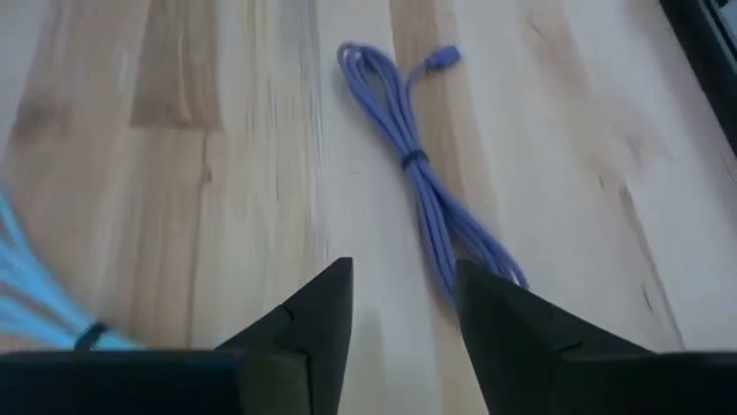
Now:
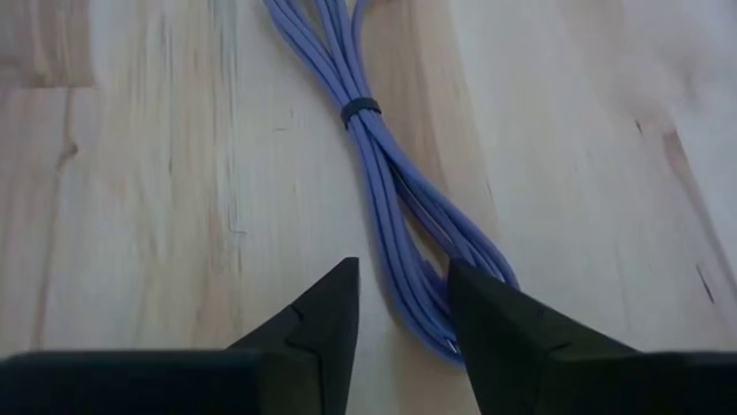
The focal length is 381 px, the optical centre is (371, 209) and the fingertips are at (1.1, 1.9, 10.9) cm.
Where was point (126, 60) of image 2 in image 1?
[244, 113]
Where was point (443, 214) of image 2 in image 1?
[472, 236]
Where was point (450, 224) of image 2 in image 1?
[480, 241]
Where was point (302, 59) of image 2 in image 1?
[372, 119]
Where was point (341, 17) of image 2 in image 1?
[401, 91]
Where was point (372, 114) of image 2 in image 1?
[426, 163]
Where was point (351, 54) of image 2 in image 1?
[409, 118]
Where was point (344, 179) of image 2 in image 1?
[401, 209]
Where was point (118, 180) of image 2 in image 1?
[241, 201]
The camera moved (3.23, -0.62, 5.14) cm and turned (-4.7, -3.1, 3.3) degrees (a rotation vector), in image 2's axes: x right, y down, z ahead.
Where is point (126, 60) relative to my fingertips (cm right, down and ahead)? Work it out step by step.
In image 1: (244, 113)
Lens distortion: small
Corrected for the turn = (244, 113) rotated by (4.7, 3.1, -3.3) degrees = (258, 88)
Disparity in x = 258 - 126 = 132 px
Pixels from centre = 258 - 371 = -113 px
Depth = (focal length * move right - pixels from centre * move ahead) / disparity = (381 * 3.23 - (-113) * 5.14) / 132 = (1230.63 - (-580.82)) / 132 = 1811.45 / 132 = 13.7 cm
Right of the camera = (x - centre x) * depth / focal length = (126 - 371) * 13.7 / 381 = -8.8 cm
Down from the camera = (y - centre y) * depth / focal length = (60 - 209) * 13.7 / 381 = -5.4 cm
From the fingertips = (right, down, depth) - fingertips = (-8.8, -5.4, 13.7) - (1.1, 1.9, 10.9) = (-9.9, -7.3, 2.8) cm
If I closed now, would that point be between the fingertips? no
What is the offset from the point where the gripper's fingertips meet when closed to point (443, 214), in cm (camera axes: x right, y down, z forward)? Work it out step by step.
In image 1: (472, 236)
Lens distortion: small
Corrected for the turn = (472, 236) rotated by (4.7, 3.1, -3.3) degrees = (495, 198)
Disparity in x = 495 - 443 = 52 px
Pixels from centre = 495 - 371 = 124 px
Depth = (focal length * move right - pixels from centre * move ahead) / disparity = (381 * 3.23 - 124 * 5.14) / 52 = (1230.63 - 637.36) / 52 = 593.27 / 52 = 11.4 cm
Right of the camera = (x - centre x) * depth / focal length = (443 - 371) * 11.4 / 381 = 2.2 cm
Down from the camera = (y - centre y) * depth / focal length = (214 - 209) * 11.4 / 381 = 0.1 cm
From the fingertips = (right, down, depth) - fingertips = (2.2, 0.1, 11.4) - (1.1, 1.9, 10.9) = (1.1, -1.8, 0.5) cm
If I closed now, would that point be between the fingertips? maybe
